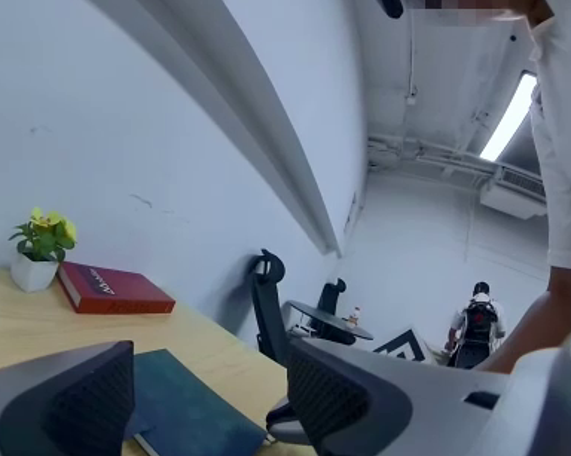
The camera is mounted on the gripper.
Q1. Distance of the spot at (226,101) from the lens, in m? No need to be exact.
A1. 0.70 m or so.

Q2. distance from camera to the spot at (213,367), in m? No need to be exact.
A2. I'd say 0.35 m.

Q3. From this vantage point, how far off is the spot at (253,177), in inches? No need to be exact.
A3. 38 in, roughly.

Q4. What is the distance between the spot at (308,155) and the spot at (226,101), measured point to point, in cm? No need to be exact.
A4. Looks like 48 cm.

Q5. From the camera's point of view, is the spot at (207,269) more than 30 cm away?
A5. Yes.

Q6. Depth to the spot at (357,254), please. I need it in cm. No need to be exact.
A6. Estimated at 340 cm.

